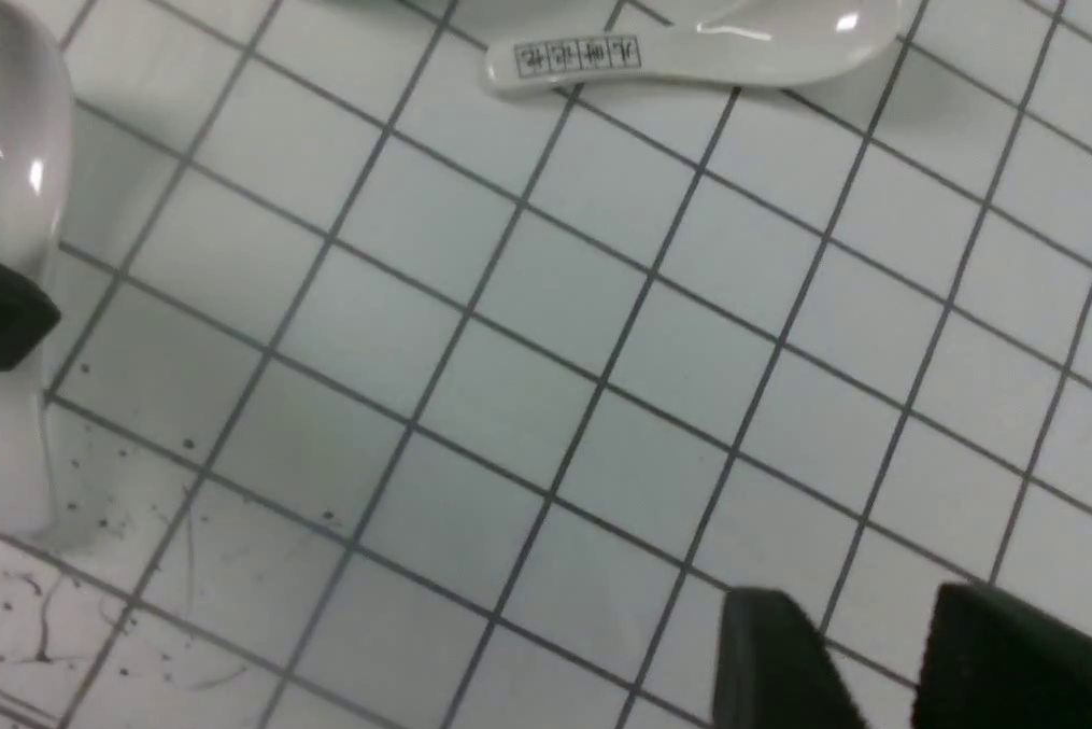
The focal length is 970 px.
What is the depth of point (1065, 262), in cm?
34.7
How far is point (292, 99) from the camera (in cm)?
30.6
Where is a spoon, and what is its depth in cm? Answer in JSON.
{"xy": [775, 44], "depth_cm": 32.5}
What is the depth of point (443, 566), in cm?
29.4
